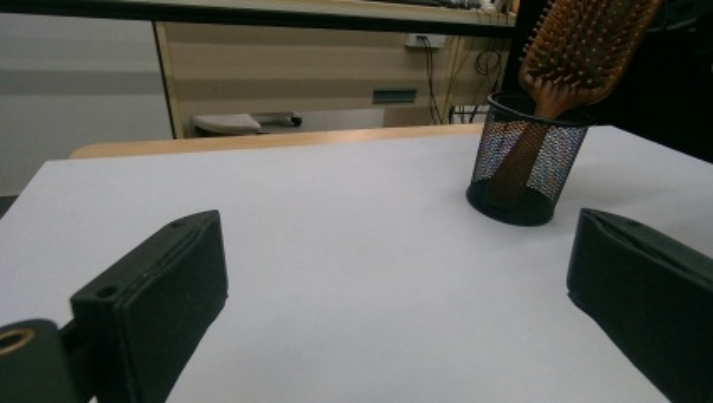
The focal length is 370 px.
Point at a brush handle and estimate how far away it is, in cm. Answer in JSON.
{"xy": [508, 180], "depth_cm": 31.5}
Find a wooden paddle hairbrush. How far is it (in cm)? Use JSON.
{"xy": [591, 31], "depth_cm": 30.8}
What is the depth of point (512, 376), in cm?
19.4
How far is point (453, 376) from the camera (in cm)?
19.2
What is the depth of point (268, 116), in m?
2.153
